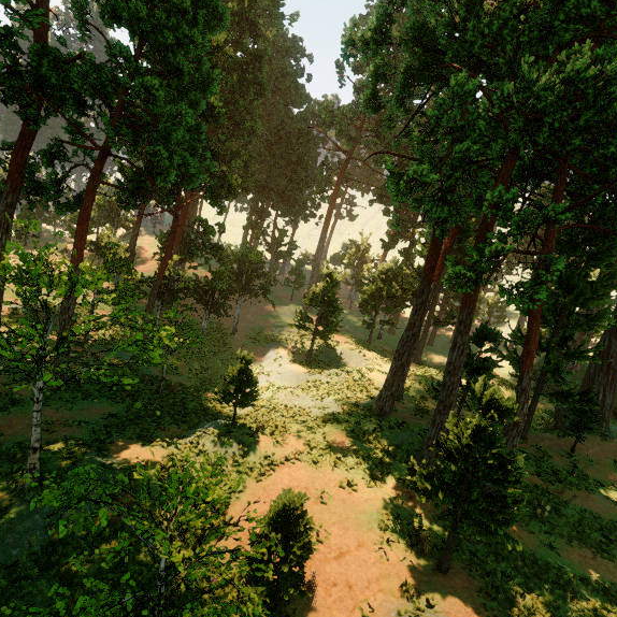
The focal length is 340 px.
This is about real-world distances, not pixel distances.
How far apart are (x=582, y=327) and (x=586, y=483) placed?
24.9ft

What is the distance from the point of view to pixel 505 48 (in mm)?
12240

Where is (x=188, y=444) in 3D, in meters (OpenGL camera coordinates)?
(-4.90, -5.61, -14.34)

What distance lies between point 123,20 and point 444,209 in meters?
15.0

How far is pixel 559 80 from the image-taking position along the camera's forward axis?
29.9 feet

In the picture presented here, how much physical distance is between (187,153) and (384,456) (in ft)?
56.6

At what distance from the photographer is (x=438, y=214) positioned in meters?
14.5

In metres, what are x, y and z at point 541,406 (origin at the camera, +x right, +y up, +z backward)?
(17.90, -7.57, -25.90)

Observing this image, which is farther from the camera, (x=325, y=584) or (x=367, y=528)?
(x=367, y=528)

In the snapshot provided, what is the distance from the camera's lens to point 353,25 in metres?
15.9

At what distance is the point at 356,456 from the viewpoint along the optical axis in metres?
15.6

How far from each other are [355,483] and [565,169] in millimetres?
13958

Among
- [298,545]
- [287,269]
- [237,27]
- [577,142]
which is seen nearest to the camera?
[298,545]

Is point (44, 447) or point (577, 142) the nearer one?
point (577, 142)

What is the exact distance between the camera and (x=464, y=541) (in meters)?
11.9

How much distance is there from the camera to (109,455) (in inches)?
526

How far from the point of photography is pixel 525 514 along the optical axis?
13723mm

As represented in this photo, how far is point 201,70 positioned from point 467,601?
23044mm

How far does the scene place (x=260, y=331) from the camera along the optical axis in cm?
3834

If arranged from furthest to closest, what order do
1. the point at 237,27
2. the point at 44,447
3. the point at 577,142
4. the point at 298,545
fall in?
1. the point at 237,27
2. the point at 44,447
3. the point at 577,142
4. the point at 298,545

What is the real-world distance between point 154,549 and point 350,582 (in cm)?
642

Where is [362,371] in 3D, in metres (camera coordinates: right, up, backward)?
(4.30, -4.95, -26.86)

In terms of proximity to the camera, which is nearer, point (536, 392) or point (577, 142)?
point (577, 142)
